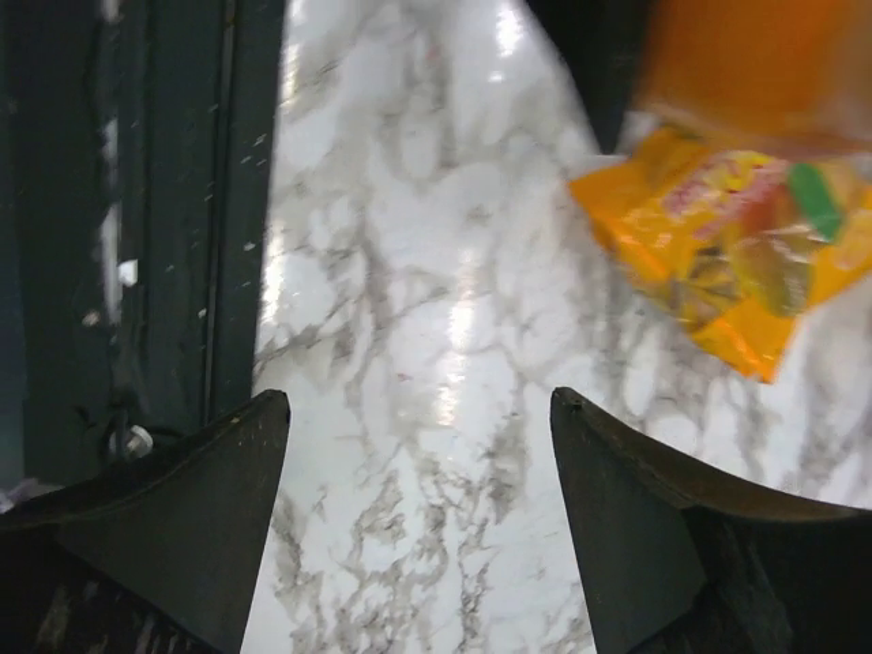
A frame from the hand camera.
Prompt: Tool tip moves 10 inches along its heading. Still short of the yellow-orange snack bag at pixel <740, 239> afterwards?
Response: No

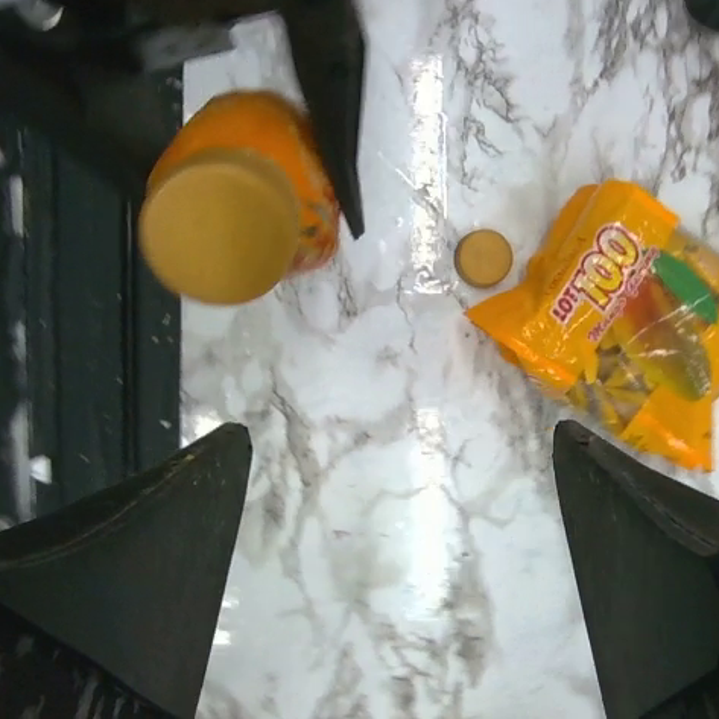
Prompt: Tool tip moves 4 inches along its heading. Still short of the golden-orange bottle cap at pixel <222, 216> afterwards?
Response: No

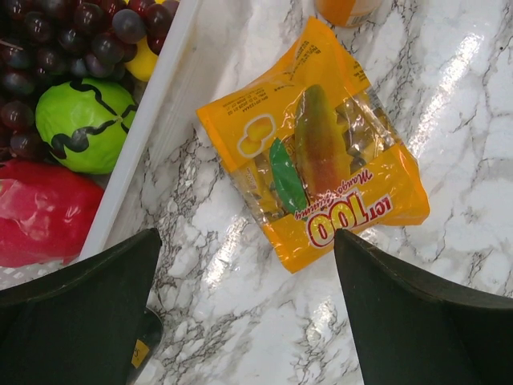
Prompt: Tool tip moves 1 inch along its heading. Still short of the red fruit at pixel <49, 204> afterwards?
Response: Yes

